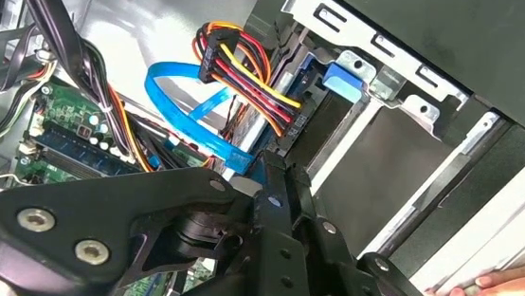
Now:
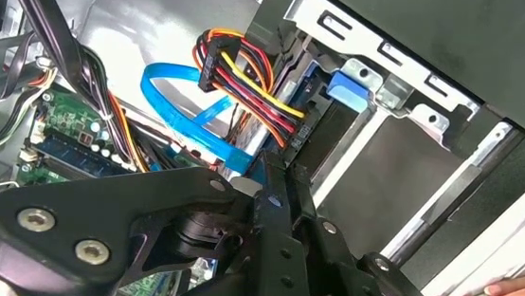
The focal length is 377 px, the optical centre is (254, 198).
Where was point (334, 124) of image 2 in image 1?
[330, 114]
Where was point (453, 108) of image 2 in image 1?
[443, 98]
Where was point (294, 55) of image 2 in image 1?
[290, 49]
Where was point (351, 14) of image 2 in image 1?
[345, 7]
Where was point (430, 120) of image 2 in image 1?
[421, 110]
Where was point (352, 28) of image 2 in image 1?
[346, 21]
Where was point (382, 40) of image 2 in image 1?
[375, 32]
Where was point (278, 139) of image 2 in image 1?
[275, 129]
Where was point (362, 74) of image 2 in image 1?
[356, 65]
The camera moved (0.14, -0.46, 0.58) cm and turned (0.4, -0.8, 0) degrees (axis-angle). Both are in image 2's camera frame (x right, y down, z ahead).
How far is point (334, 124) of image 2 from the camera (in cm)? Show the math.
Match in image 1: (330, 114)
Lens distortion: small
Without the rotation = (330, 114) rotated by (-0.4, 0.8, 0) degrees = (335, 117)
Shift in y = 117 - 124 = -7 px, too small to triangulate
Depth by eye ≈ 16.5 cm
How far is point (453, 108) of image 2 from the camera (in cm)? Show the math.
Match in image 1: (443, 98)
Lens distortion: small
Without the rotation = (443, 98) rotated by (-0.4, 0.8, 0) degrees = (449, 100)
Shift in y = 100 - 108 = -8 px, too small to triangulate
Depth by eye ≈ 14.4 cm
